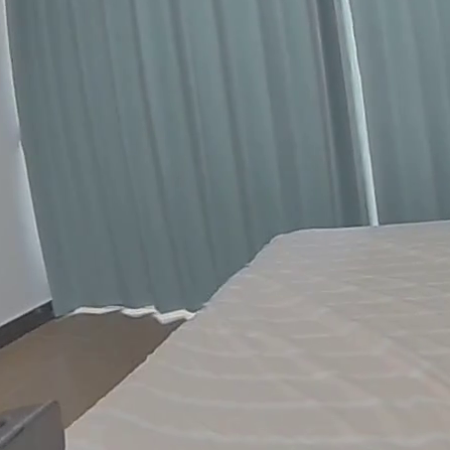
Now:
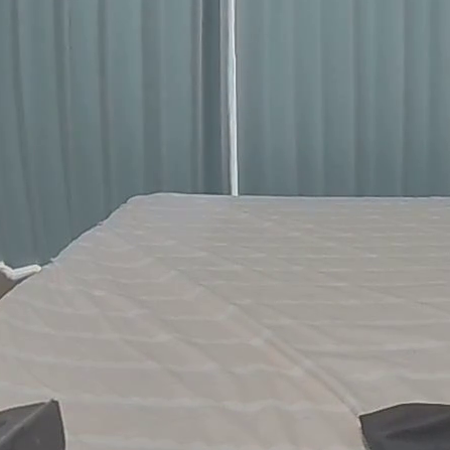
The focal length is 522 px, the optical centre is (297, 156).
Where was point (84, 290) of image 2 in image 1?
[239, 332]
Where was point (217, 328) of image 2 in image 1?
[375, 362]
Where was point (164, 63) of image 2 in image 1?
[292, 102]
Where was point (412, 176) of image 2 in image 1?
out of view
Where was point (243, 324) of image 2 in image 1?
[400, 357]
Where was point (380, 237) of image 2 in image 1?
out of view
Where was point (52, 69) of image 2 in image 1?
[185, 121]
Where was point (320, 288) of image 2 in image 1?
out of view
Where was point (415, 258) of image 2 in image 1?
out of view
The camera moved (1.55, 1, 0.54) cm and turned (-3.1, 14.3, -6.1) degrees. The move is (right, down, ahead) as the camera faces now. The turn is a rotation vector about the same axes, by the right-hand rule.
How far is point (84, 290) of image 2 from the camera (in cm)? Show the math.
Same point in image 1: (239, 332)
Lens distortion: too large to triangulate
Depth by eye ≈ 84.4 cm
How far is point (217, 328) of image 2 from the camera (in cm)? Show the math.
Same point in image 1: (375, 362)
Lens distortion: too large to triangulate
Depth by eye ≈ 73.4 cm
